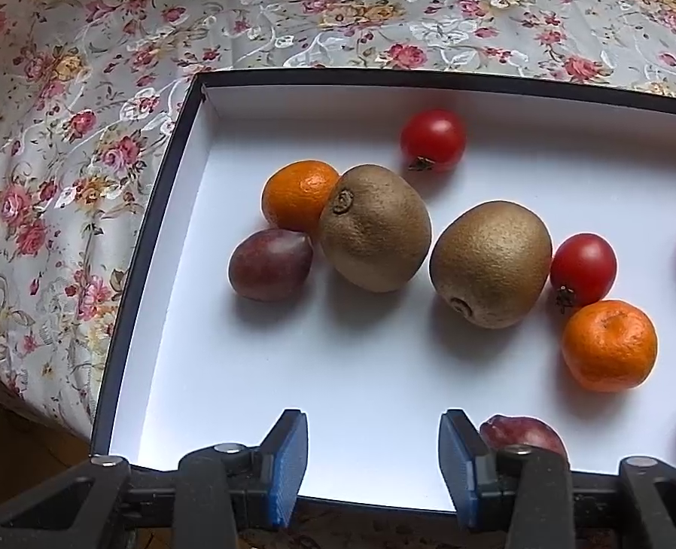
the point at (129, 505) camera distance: 3 inches.
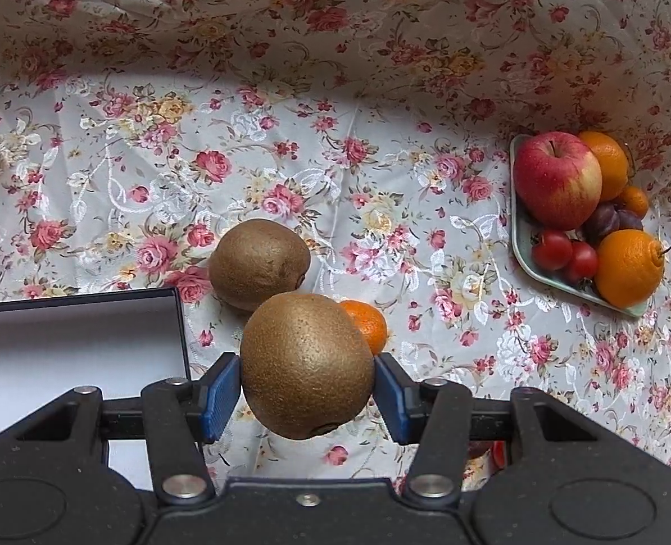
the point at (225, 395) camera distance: 5 inches.
